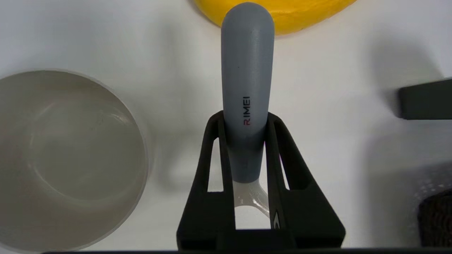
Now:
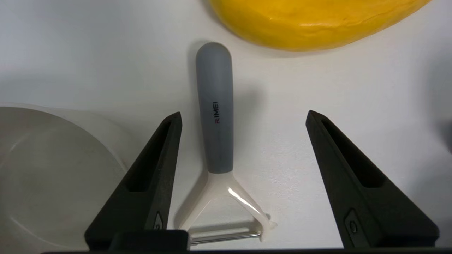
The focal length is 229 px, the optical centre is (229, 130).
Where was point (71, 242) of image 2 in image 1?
[86, 194]
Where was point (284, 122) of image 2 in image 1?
hidden
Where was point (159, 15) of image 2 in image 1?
[153, 10]
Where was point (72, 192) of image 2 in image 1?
[87, 153]
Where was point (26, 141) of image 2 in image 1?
[49, 110]
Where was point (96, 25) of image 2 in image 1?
[103, 19]
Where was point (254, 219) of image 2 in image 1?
hidden
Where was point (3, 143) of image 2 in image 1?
[33, 111]
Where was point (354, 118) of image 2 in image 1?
[315, 89]
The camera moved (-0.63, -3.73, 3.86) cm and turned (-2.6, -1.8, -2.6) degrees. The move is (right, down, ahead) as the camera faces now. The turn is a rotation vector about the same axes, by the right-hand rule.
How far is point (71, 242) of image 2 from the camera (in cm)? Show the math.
In image 1: (86, 194)
Lens distortion: small
Without the rotation = (86, 194) rotated by (2.6, 1.8, 2.6) degrees = (95, 176)
Disparity in y = 176 - 242 = -66 px
Pixels from centre = 176 - 130 = 46 px
Depth = (focal length * move down - pixels from centre * move ahead) / disparity = (229 * (-3.73) - 46 * 3.86) / (-66) = (-854.17 - 177.56) / (-66) = -1031.73 / (-66) = 15.6 cm
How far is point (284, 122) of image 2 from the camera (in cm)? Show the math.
In image 1: hidden, so can't triangulate
Estimated depth ≈ 17.6 cm
